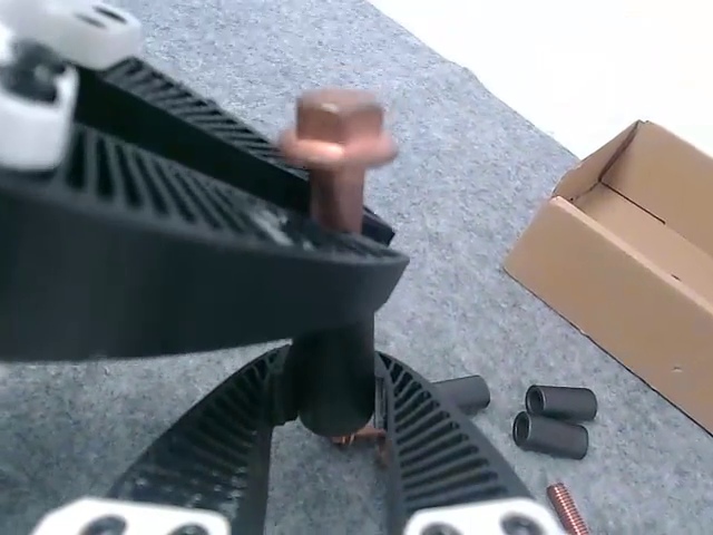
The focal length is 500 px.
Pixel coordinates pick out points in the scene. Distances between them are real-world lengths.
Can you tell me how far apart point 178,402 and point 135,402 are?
0.062 ft

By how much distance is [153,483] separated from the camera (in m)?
0.08

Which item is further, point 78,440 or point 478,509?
point 78,440

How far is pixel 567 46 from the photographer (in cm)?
46.5

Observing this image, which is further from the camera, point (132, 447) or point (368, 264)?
point (132, 447)

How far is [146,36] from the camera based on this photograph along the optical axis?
1.413ft

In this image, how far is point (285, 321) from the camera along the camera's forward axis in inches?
2.88

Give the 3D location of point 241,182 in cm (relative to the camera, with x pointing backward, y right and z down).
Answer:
(-10.6, -2.7, -1.8)

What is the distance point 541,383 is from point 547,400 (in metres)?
0.03

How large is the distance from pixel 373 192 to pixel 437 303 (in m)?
0.10

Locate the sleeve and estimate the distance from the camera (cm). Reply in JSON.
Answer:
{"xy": [331, 396], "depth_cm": 11.8}

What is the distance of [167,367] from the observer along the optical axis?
24.8 centimetres

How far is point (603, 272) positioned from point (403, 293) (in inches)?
4.68

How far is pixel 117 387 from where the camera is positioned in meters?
0.23

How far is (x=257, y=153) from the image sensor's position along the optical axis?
100 millimetres

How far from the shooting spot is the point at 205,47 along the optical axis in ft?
1.45

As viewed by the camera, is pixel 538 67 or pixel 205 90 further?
pixel 538 67

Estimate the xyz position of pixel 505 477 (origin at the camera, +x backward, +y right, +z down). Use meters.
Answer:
(-0.084, 0.023, 0.035)
